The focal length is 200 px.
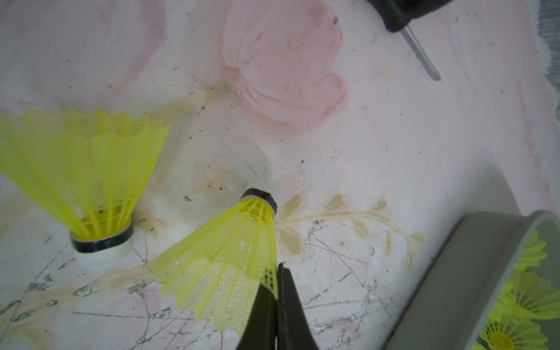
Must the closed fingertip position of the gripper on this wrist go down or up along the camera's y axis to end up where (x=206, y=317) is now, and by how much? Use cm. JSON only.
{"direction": "down", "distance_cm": 5.3}

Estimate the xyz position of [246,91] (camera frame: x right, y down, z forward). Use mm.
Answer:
(-21, -54, 144)

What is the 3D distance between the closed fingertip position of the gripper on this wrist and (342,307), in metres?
0.144

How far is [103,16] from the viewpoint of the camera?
4.39 inches

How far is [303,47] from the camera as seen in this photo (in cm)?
15.7

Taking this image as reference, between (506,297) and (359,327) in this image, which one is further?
(506,297)

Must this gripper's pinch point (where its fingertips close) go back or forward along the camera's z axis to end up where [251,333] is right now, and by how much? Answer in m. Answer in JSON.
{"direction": "back", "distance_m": 0.034}

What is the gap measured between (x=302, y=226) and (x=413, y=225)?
0.476ft

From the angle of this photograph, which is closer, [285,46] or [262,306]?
[262,306]

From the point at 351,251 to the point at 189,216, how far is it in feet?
0.504

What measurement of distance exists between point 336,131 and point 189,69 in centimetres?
12.4

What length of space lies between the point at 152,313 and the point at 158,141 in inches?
4.34

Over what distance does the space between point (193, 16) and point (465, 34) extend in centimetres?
29.8

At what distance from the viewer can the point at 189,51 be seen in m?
0.128

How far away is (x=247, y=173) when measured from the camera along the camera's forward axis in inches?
5.88

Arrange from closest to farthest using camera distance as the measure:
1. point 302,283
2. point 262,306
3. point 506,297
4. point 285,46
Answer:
point 262,306 < point 285,46 < point 302,283 < point 506,297

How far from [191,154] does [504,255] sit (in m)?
0.297

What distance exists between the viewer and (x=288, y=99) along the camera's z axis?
156mm

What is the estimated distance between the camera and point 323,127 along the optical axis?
6.70 inches

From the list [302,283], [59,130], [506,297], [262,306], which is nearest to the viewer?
[262,306]

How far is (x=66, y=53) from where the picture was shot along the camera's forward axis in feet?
0.352

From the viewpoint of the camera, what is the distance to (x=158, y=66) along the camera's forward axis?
12.3cm

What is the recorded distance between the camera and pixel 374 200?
199 millimetres

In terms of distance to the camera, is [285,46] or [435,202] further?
[435,202]

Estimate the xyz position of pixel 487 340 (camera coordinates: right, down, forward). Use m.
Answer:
(0.307, 0.230, 0.284)

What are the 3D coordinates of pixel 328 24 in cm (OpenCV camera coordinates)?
(4.4, -11.3, 16.3)

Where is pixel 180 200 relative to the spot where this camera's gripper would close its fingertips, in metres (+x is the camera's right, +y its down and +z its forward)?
(-0.065, -0.031, 0.039)
